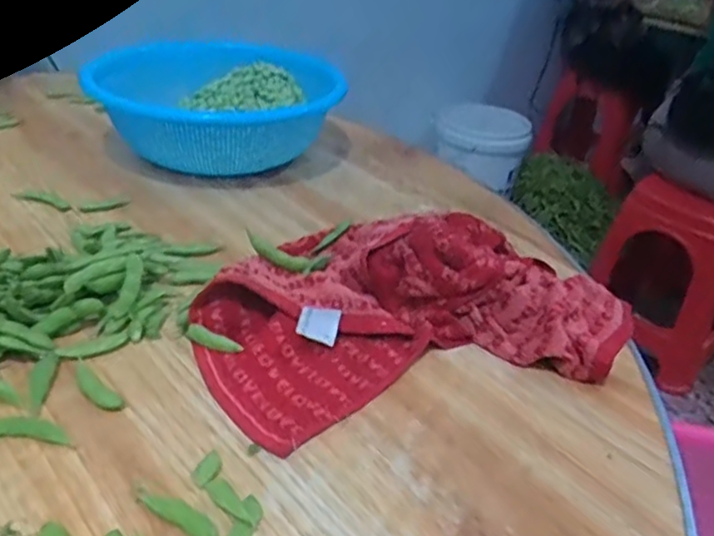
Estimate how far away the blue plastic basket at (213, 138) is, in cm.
78.9
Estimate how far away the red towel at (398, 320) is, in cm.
48.3
